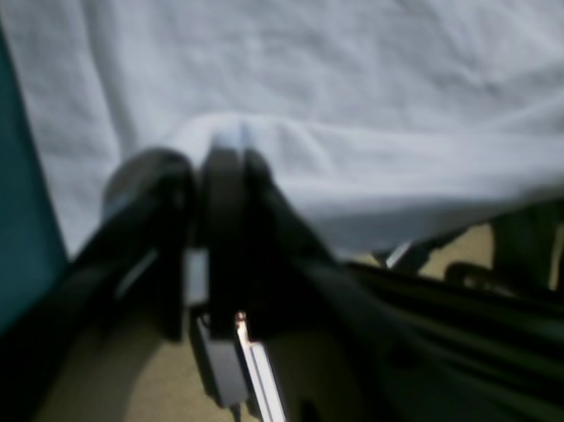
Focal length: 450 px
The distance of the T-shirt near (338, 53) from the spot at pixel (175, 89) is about 7.0 centimeters.
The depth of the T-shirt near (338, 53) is 19.4 centimeters.
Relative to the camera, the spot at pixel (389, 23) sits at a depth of 20.1 centimeters.
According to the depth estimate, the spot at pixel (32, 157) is 16.0 centimeters from the camera.
